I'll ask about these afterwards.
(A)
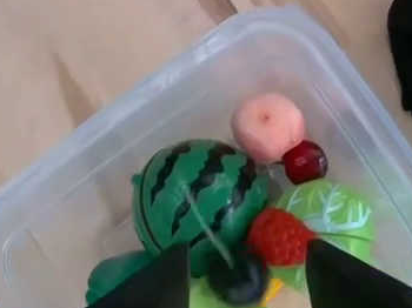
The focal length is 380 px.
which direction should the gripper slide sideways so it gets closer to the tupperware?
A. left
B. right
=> A
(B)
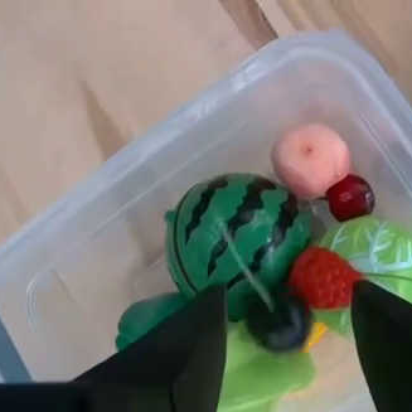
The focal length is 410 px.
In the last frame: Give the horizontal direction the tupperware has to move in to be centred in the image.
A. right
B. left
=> A
